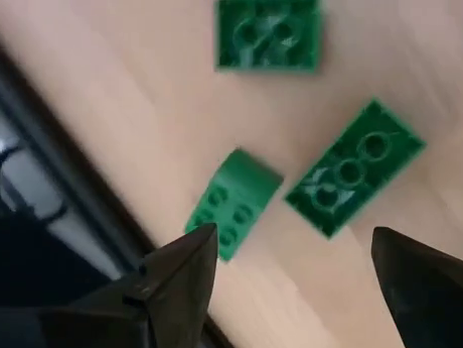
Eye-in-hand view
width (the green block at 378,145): 2.9 cm
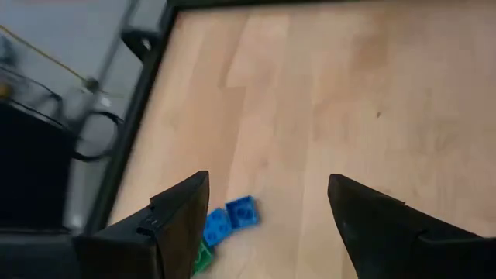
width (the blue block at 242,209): 3.1 cm
